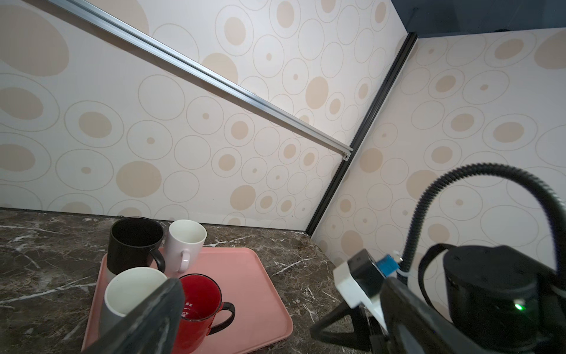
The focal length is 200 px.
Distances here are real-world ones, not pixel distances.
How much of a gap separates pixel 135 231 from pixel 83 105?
0.294 meters

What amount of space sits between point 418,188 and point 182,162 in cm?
80.9

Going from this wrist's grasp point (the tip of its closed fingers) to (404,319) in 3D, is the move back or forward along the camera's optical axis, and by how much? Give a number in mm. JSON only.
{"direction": "back", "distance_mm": 17}

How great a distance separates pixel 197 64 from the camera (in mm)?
483

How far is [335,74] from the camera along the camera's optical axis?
0.729 metres

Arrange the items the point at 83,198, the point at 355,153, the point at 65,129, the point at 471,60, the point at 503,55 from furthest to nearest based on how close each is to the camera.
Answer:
the point at 355,153
the point at 471,60
the point at 503,55
the point at 83,198
the point at 65,129

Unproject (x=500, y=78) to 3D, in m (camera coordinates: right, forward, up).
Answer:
(0.673, 0.602, 0.279)

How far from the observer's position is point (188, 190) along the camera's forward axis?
0.643 metres

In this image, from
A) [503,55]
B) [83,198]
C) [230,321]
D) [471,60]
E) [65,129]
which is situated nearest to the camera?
[230,321]

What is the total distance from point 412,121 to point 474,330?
774 mm

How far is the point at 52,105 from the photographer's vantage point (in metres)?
0.417

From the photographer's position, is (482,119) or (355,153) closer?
(482,119)

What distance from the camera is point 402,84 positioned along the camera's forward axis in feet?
2.718

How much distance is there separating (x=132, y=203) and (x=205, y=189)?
204mm

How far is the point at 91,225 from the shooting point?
1.551ft

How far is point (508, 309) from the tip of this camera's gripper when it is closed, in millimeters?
185

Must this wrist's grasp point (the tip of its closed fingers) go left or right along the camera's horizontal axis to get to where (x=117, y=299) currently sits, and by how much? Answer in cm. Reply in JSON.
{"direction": "left", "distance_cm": 23.6}

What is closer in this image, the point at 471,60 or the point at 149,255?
the point at 149,255

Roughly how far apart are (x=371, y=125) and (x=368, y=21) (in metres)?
0.373

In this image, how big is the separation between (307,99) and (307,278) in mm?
584

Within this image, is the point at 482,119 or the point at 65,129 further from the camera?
the point at 482,119

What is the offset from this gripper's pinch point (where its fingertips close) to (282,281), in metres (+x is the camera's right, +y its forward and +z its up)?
(0.007, 0.506, -0.247)

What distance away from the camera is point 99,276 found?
372 mm

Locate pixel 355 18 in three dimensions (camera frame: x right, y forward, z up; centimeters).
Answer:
(25.7, 67.3, 50.5)

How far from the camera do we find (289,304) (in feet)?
1.762

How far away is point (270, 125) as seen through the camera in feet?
2.274

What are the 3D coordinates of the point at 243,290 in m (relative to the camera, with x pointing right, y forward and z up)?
(-0.096, 0.506, -0.271)
